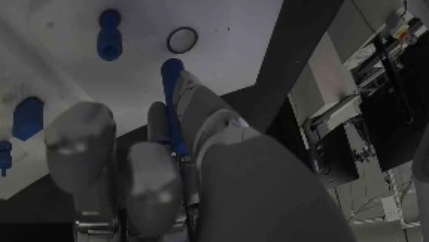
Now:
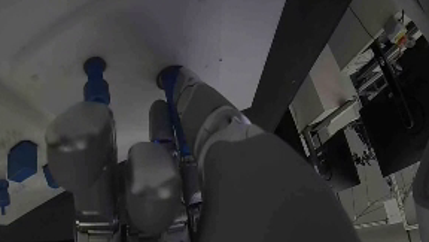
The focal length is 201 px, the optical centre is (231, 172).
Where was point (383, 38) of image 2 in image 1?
[385, 33]
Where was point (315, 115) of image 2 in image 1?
[315, 109]
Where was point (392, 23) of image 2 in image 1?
[394, 18]
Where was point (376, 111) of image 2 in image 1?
[376, 106]
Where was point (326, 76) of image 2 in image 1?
[327, 69]
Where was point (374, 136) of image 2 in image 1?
[374, 132]
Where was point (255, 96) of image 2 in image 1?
[259, 74]
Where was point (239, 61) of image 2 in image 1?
[246, 33]
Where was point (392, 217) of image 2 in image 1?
[389, 214]
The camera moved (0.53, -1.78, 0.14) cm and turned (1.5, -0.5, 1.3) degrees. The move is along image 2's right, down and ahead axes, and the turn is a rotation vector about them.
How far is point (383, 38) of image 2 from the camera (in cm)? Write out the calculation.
In image 1: (385, 33)
Lens distortion: too large to triangulate
Depth ~ 70.2 cm
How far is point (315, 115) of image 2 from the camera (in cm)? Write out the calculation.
In image 1: (315, 109)
Lens distortion: too large to triangulate
Depth ~ 126.7 cm
